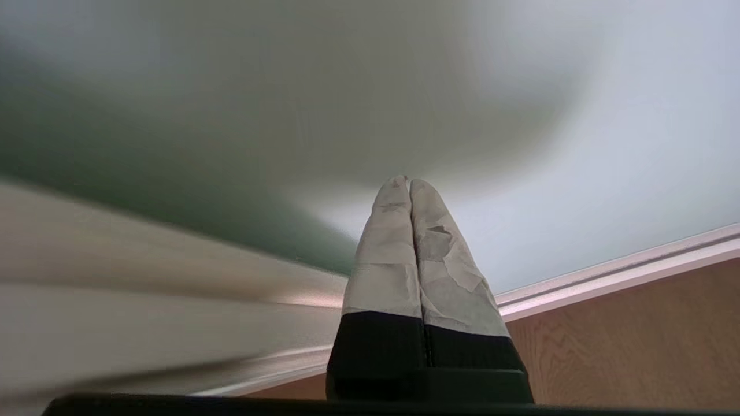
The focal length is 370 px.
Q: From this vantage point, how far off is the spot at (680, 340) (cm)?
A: 75.9 centimeters
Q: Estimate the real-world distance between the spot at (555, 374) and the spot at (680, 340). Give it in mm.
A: 261 millimeters
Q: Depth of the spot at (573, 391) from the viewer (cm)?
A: 77.4 centimeters
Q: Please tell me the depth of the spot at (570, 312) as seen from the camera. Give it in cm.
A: 81.8 centimeters
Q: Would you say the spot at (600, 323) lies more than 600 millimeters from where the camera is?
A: yep
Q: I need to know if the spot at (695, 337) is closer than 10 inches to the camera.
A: nope
